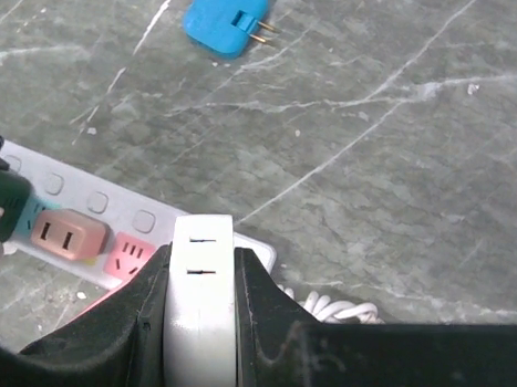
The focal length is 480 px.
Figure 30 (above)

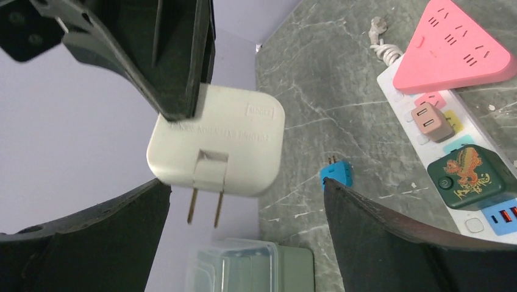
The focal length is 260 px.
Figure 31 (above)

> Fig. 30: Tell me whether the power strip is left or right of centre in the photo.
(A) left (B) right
(A) left
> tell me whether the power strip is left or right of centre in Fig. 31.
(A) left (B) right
(B) right
